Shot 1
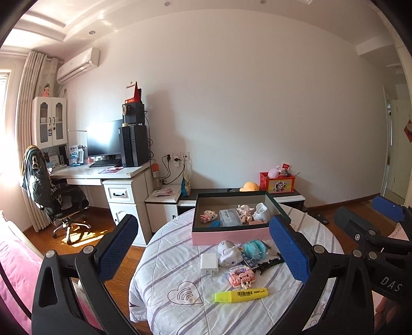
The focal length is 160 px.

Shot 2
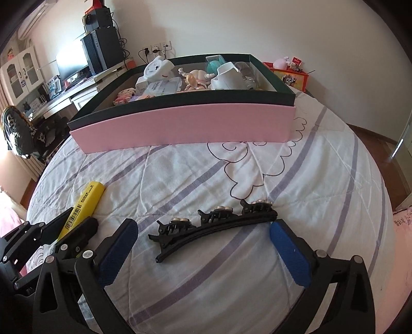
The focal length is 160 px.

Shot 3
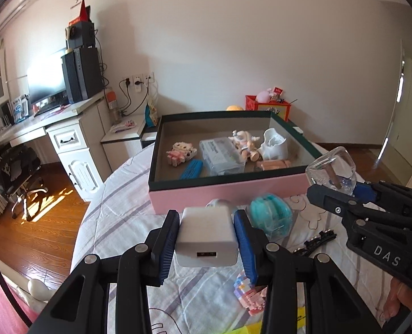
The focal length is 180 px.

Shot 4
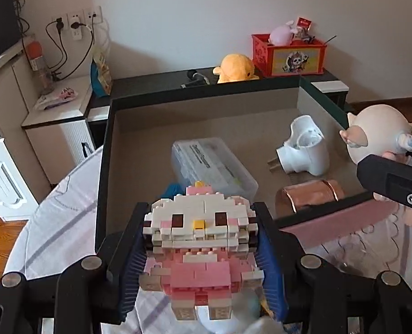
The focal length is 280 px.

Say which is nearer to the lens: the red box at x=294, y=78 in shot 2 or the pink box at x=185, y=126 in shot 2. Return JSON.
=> {"value": "pink box"}
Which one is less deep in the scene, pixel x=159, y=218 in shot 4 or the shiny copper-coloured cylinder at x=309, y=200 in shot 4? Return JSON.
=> {"value": "pixel x=159, y=218 in shot 4"}
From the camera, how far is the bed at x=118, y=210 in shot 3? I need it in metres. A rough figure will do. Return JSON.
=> {"value_m": 0.2}
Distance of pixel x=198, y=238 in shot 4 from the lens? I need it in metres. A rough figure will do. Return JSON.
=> {"value_m": 0.1}
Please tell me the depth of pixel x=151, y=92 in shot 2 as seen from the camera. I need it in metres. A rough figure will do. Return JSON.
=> {"value_m": 0.2}
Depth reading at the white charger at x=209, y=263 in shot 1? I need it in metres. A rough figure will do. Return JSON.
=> {"value_m": 0.3}
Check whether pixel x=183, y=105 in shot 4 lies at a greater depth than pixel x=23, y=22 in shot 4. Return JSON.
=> {"value": false}
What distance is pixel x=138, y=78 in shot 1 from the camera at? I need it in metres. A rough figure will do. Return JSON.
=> {"value_m": 1.5}
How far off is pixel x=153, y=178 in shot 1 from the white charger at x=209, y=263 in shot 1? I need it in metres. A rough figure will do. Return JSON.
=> {"value_m": 1.3}
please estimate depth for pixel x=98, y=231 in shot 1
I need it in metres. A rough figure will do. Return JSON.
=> {"value_m": 1.5}
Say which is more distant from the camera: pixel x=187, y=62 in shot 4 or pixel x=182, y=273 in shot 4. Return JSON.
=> {"value": "pixel x=187, y=62 in shot 4"}
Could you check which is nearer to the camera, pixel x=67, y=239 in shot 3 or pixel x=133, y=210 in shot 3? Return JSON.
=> {"value": "pixel x=133, y=210 in shot 3"}
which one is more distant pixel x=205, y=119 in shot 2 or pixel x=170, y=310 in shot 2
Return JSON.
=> {"value": "pixel x=205, y=119 in shot 2"}
